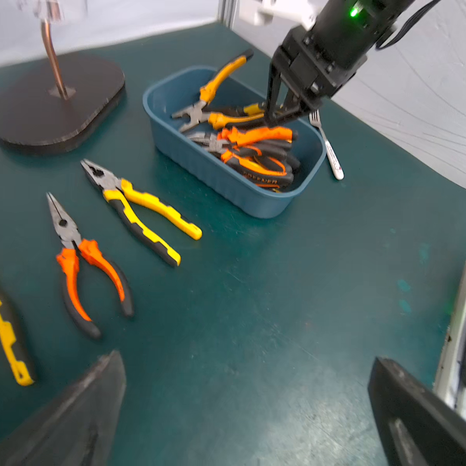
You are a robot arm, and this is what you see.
If the fork at (335,162) stays put and the orange-black pliers at (66,228) is nudged so they separate, which way is the orange-black pliers at (66,228) nudged, left or right, as the camera sees it?
Left.
Once the image is turned upside down by a half-turn rotation, is the fork at (335,162) on the left or right of the orange-black pliers at (66,228)?
Left.
